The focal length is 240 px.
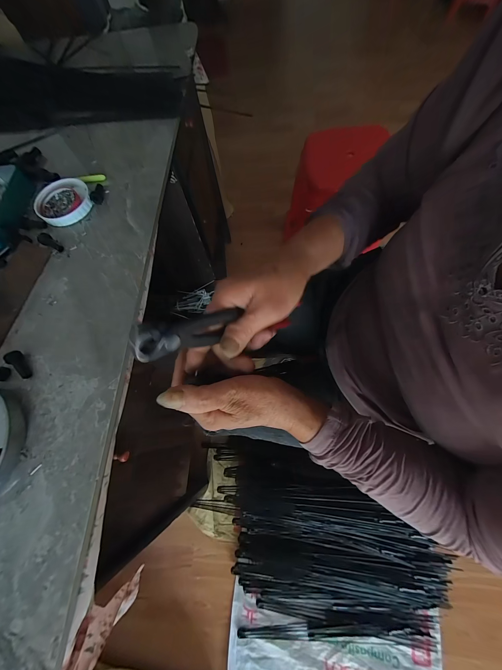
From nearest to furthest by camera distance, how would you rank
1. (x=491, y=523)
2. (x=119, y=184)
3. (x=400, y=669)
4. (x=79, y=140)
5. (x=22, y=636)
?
(x=491, y=523), (x=22, y=636), (x=119, y=184), (x=79, y=140), (x=400, y=669)

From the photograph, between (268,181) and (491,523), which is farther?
(268,181)

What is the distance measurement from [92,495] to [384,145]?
52.6 cm

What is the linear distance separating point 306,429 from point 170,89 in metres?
0.689

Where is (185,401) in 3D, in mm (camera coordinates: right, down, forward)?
(-54, 55, 201)

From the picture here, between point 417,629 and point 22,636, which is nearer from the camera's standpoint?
point 22,636

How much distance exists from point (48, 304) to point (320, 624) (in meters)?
1.178

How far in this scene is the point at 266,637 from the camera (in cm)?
78.9

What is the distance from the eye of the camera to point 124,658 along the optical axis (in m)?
0.783

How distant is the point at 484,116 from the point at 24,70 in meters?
0.818

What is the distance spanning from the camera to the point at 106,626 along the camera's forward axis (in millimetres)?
302

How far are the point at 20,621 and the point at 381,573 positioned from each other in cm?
90.0

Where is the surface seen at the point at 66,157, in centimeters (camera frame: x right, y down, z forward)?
(-37.5, -36.0, 49.2)

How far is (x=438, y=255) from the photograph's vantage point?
0.643 ft

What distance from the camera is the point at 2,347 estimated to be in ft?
1.097

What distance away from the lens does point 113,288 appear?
0.346 meters

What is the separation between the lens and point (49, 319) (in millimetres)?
339

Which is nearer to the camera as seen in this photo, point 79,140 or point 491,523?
point 491,523

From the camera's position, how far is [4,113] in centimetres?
51.8

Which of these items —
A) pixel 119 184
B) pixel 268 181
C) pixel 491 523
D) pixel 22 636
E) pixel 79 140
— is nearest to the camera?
pixel 491 523

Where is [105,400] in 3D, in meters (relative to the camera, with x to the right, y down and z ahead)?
(-0.174, 0.078, 0.291)

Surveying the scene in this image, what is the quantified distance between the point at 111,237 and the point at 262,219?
122.9 centimetres

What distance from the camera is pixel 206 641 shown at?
81.0cm
